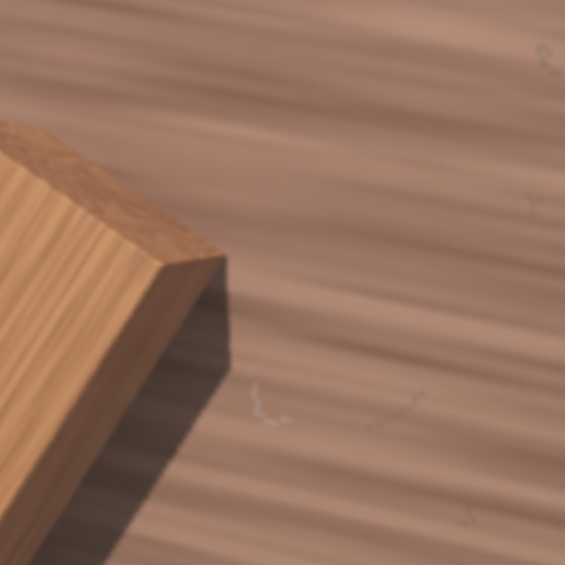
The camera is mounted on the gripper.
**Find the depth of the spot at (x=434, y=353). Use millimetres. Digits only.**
134

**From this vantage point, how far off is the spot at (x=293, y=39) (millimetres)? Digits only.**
135

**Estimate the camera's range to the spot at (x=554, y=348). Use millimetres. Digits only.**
130

